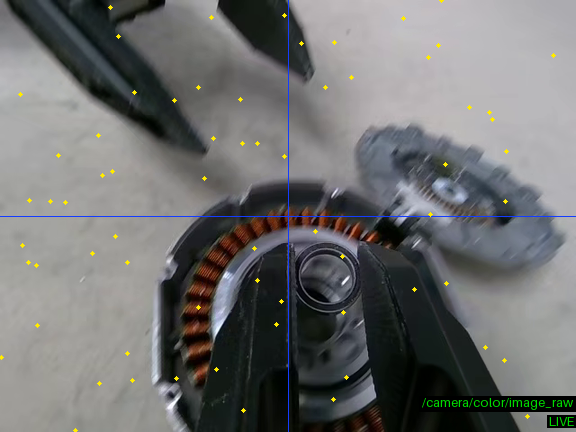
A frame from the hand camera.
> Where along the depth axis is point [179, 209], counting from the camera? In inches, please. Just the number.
5.6
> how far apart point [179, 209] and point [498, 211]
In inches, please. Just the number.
5.2
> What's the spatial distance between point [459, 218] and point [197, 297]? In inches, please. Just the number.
3.9
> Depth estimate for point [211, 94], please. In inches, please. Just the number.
7.2
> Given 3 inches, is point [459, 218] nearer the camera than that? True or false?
false
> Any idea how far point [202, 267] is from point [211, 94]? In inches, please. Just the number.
4.3
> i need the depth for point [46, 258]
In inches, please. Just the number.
4.8
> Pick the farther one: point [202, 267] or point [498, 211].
point [498, 211]
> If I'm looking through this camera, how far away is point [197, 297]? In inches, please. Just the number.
4.1
